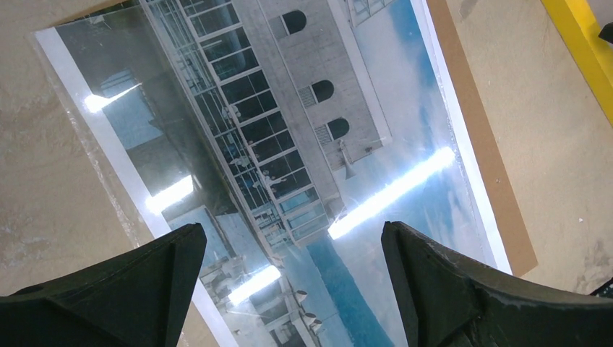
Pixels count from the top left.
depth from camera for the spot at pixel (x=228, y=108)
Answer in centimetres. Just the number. 25.2
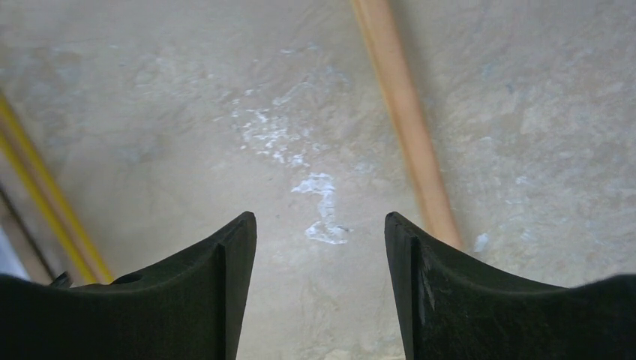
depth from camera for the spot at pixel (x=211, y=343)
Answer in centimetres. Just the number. 8.9
